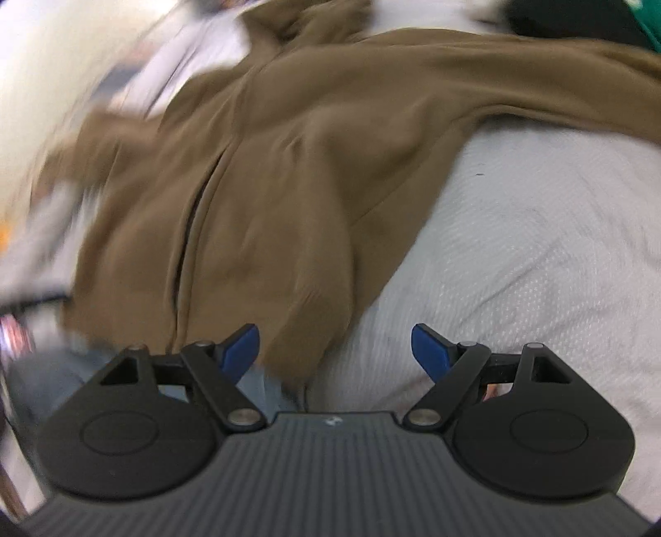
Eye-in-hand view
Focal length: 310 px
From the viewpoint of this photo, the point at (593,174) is 233 mm away.
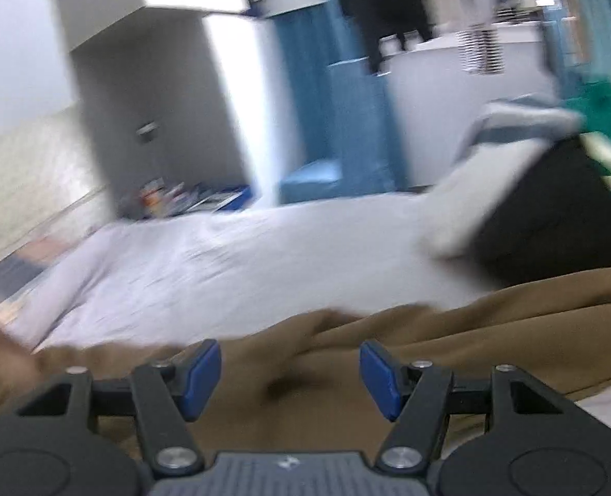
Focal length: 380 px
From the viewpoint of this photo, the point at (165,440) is 60 mm away.
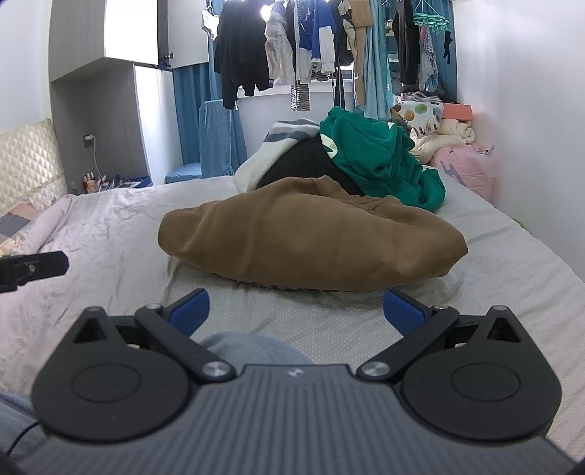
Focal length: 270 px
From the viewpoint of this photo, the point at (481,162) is 1445 mm away.
